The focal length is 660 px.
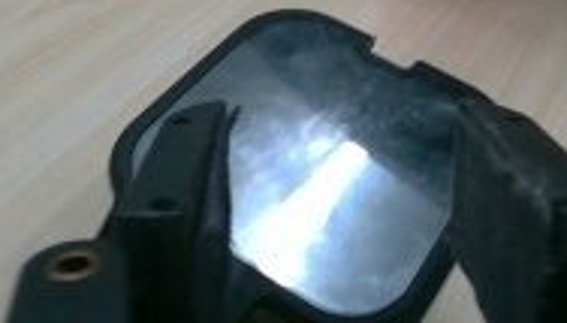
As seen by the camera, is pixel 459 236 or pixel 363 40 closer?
pixel 459 236

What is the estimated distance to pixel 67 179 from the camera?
0.240 m

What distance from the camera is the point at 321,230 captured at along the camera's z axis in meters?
0.136

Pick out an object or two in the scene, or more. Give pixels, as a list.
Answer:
- black-rimmed clear lid (318, 197)

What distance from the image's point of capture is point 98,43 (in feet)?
0.923

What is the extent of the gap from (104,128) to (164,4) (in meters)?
0.075

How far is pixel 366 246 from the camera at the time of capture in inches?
5.33

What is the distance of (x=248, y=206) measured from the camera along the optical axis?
0.138 metres

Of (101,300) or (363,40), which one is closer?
(101,300)

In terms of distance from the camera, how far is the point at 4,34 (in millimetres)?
281

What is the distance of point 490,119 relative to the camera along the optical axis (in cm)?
9.5

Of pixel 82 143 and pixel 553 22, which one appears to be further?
pixel 553 22

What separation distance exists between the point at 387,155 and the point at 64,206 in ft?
0.440

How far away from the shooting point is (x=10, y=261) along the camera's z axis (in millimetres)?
220

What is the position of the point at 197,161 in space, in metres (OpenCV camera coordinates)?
(-0.011, 0.000, 0.085)

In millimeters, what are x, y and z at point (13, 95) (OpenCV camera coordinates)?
(-108, -27, 261)

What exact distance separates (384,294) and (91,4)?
8.65 inches

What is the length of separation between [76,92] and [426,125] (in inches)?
6.50
